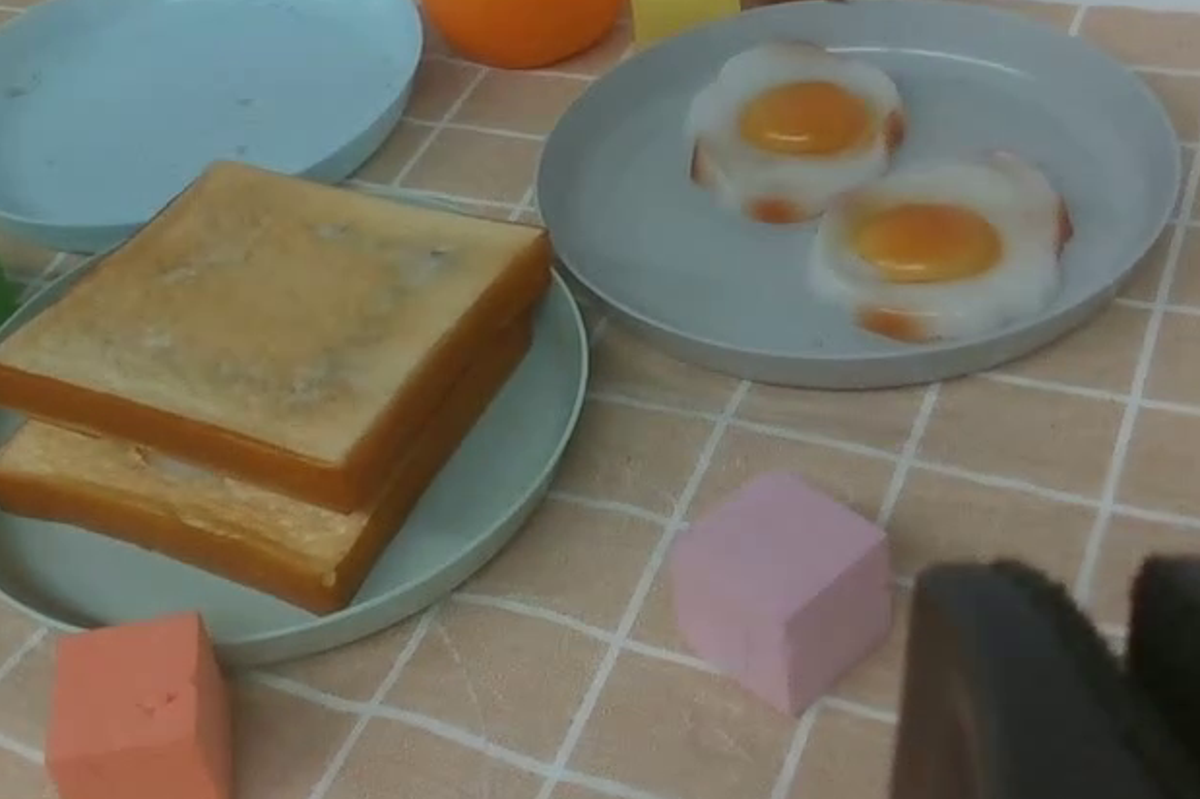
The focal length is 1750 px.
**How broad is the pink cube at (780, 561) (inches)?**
Somewhere near 2.0 inches.

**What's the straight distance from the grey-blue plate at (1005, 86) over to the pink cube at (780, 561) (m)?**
Somewhere around 0.247 metres.

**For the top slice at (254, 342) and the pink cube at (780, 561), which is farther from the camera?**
That's the top slice.

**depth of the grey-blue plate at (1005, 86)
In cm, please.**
Looks like 57.8 centimetres.

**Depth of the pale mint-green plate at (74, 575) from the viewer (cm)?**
I'd estimate 48.5 centimetres.

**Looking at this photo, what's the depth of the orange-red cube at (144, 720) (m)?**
Somewhere near 0.398 metres.

